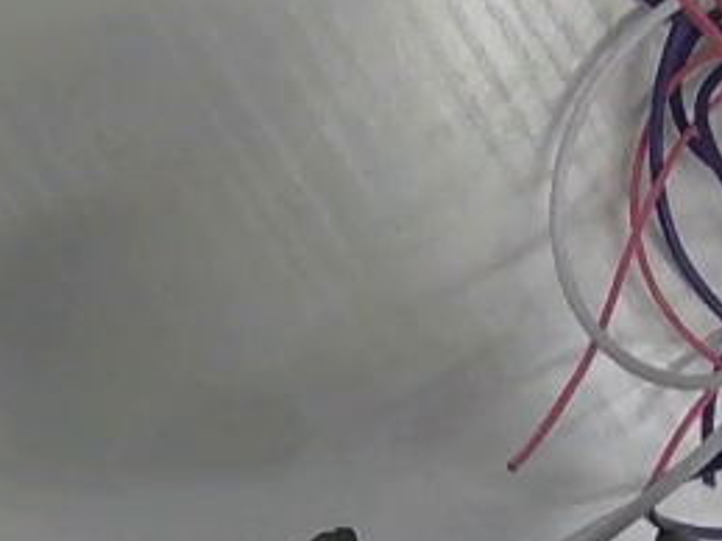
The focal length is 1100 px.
**Please tell me the depth of the spot at column 639, row 439 as seen from the camera.**
16.9cm.

**Please report the distance between the lens and the spot at column 589, row 308.**
16.5cm.

**Give me the depth of the spot at column 68, row 391.**
16.5cm.

**What is the true 3D distance from the spot at column 589, row 308 to the spot at column 639, row 439?**
2.3cm.

**Estimate the distance between the camera and the spot at column 388, row 199.**
16.1cm.

**distance from camera to the spot at column 511, row 165?**
16.1cm.

**Along the viewing direction, how far away is the spot at column 503, row 430?**
16.8cm.

**Estimate how far from the lens the spot at column 656, row 196 is.**
15.9cm.

